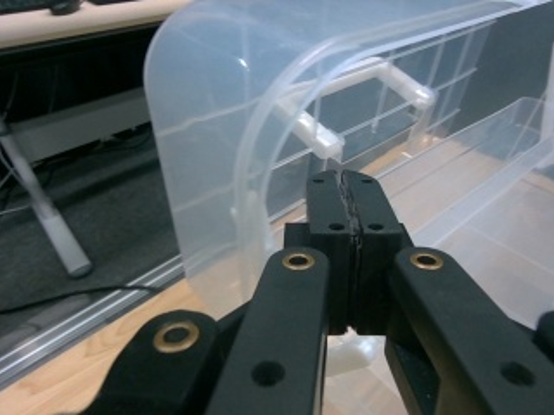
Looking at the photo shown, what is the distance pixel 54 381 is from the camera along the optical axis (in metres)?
0.338

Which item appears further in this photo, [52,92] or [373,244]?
[52,92]

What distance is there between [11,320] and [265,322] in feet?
4.700

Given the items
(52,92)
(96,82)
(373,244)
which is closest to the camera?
(373,244)

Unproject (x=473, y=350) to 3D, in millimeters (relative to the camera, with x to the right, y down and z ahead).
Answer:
(28, 21, 52)

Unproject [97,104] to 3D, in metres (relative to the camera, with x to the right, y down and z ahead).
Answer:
(-0.681, -0.394, 1.500)

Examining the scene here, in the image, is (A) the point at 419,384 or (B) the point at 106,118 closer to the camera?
(A) the point at 419,384

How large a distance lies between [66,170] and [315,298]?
2024 mm

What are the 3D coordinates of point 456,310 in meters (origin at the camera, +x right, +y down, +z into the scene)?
(0.030, 0.017, 0.060)

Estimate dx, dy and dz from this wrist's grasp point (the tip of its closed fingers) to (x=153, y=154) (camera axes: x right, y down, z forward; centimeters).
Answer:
(-62.7, -26.3, 181.1)

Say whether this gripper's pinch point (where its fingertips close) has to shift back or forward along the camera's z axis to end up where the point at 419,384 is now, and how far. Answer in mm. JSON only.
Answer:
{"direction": "back", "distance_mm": 41}

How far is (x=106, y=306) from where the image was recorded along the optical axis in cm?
123.6

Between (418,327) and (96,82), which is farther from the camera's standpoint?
(96,82)

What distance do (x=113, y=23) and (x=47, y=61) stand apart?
8.33 inches

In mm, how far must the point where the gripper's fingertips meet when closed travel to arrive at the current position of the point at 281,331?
58

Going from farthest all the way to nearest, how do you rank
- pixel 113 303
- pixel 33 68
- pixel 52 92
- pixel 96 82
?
pixel 96 82
pixel 52 92
pixel 113 303
pixel 33 68

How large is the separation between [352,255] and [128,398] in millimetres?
54

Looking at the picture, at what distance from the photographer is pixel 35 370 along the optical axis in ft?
1.135

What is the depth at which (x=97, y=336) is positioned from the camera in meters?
0.369

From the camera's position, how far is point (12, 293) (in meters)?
1.285

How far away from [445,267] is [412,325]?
0.55 inches

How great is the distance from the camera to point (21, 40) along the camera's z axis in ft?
2.813

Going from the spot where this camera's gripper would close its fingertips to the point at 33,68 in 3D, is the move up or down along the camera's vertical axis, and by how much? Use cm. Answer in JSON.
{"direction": "up", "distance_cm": 29.3}

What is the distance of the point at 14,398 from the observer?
0.329 m

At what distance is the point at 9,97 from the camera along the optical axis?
1501mm

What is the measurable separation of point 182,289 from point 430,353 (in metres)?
0.373

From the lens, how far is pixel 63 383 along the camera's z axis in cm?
33.6
